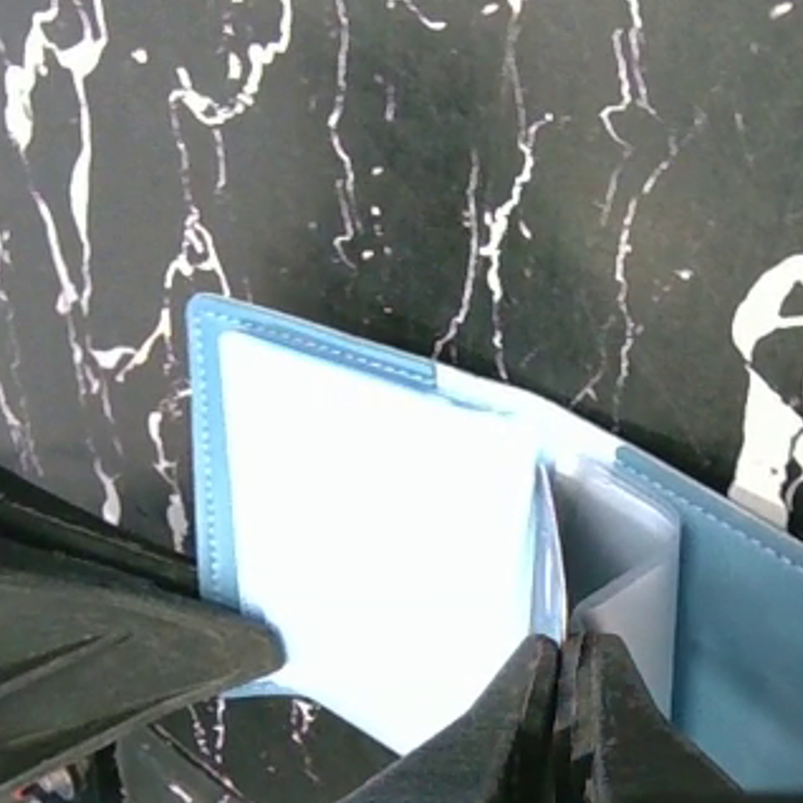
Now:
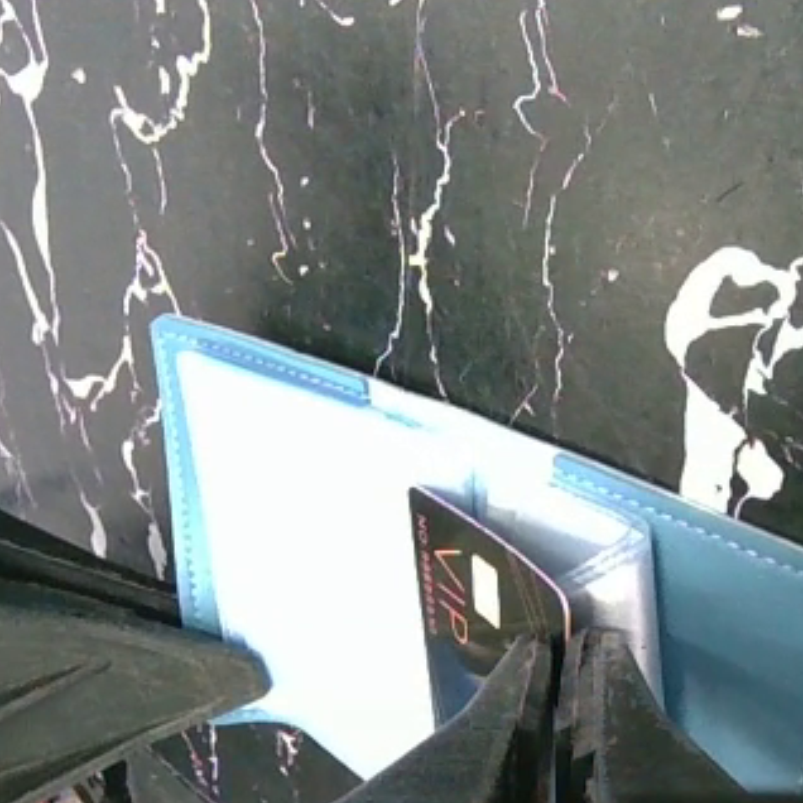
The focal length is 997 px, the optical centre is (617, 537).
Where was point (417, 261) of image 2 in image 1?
[489, 252]
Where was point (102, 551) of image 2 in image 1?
[115, 520]
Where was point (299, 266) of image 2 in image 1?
[363, 250]
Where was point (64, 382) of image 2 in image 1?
[89, 352]
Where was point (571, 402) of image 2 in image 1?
[635, 389]
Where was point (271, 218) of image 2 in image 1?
[337, 203]
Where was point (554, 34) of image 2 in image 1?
[647, 52]
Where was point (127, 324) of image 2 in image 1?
[167, 298]
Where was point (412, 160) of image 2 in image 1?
[493, 158]
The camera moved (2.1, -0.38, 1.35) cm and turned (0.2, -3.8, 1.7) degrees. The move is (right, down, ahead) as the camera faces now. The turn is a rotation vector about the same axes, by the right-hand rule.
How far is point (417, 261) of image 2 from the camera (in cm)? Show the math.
Same point in image 1: (489, 252)
Lens distortion: small
Without the rotation = (489, 252) rotated by (-0.2, 3.8, -1.7) degrees = (548, 261)
Parallax in x = 548 − 417 = 131 px
Pixels from centre = 548 − 617 = -69 px
Depth = (focal length × move right − pixels from centre × move ahead) ÷ parallax = (997 × 2.1 − (-69) × 1.35) ÷ 131 = (2093.7 − (-93.15)) ÷ 131 = 2186.85 ÷ 131 = 16.7 cm
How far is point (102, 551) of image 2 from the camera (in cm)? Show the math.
Same point in image 1: (115, 520)
Lens distortion: small
Without the rotation = (115, 520) rotated by (-0.2, 3.8, -1.7) degrees = (195, 537)
Parallax in x = 195 − 102 = 93 px
Pixels from centre = 195 − 617 = -422 px
Depth = (focal length × move right − pixels from centre × move ahead) ÷ parallax = (997 × 2.1 − (-422) × 1.35) ÷ 93 = (2093.7 − (-569.7)) ÷ 93 = 2663.4 ÷ 93 = 28.6 cm
